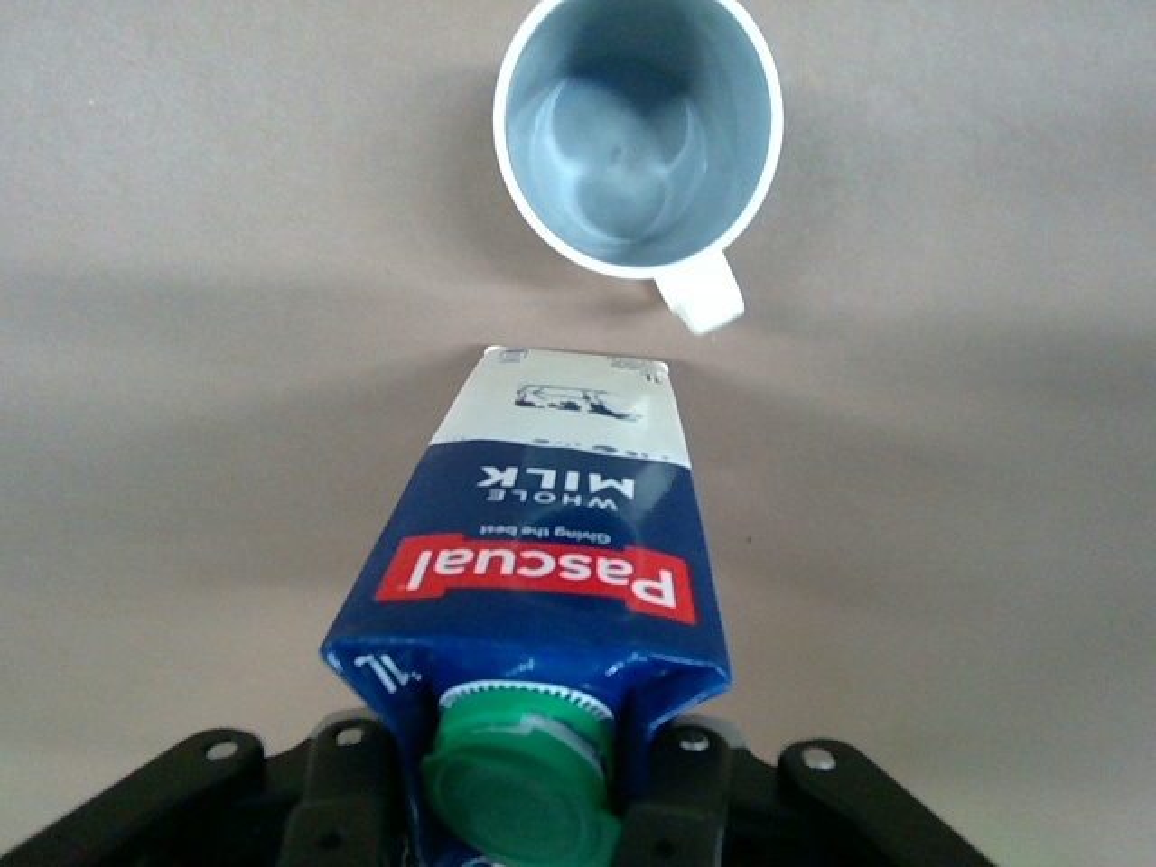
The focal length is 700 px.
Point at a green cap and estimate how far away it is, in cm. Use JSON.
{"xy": [515, 766], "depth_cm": 10.5}
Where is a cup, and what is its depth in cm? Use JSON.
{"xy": [640, 107], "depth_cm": 27.3}
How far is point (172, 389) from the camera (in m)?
0.312
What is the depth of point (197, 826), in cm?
10.0
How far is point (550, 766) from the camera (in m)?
0.105
